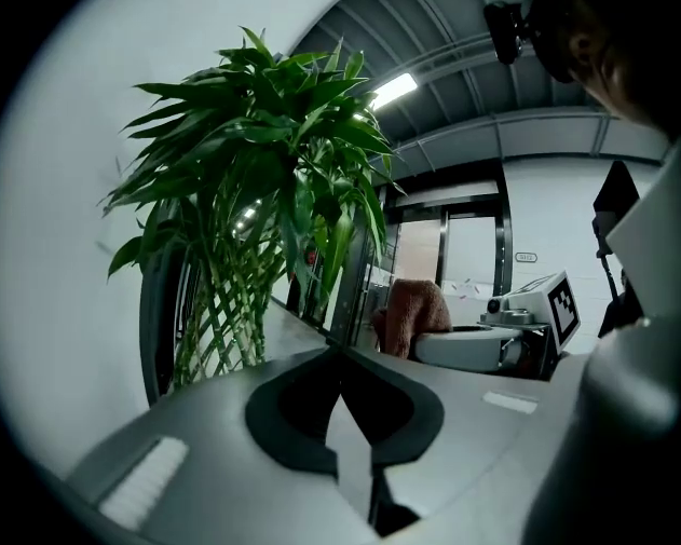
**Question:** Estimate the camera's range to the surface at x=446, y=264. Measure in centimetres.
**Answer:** 216.4 centimetres

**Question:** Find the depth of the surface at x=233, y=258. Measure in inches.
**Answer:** 11.4 inches

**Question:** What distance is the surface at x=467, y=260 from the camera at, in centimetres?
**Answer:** 195.3 centimetres

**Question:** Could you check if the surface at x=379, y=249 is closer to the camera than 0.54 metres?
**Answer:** yes

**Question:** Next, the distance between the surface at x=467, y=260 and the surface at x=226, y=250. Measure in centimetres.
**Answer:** 262.3 centimetres

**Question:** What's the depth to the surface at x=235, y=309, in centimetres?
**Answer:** 33.5 centimetres

